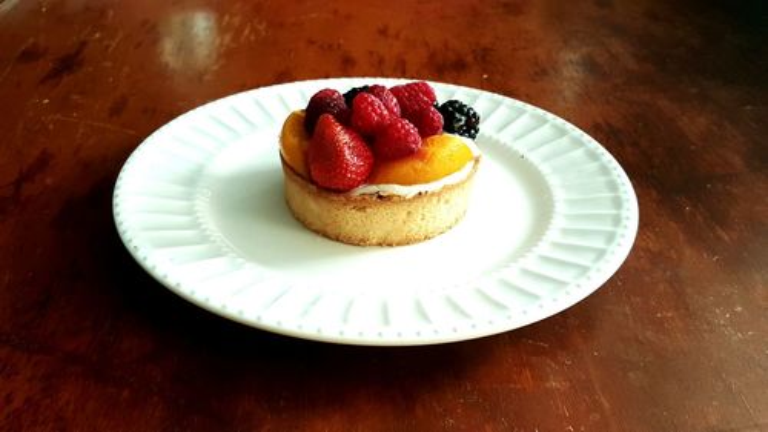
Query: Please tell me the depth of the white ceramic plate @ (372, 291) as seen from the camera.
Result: Around 511 millimeters.
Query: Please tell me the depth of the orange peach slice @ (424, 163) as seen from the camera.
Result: About 548 millimeters from the camera.
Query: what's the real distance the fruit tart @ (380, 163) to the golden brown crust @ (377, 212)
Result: approx 24 millimeters
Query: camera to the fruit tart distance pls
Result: 543 millimeters.
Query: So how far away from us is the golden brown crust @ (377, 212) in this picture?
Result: 554 millimeters from the camera.
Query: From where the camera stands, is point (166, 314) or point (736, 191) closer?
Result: Point (166, 314) is closest.
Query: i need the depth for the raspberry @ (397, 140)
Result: The raspberry @ (397, 140) sits about 534 millimeters away.
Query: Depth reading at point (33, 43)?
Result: 722 millimeters, roughly.
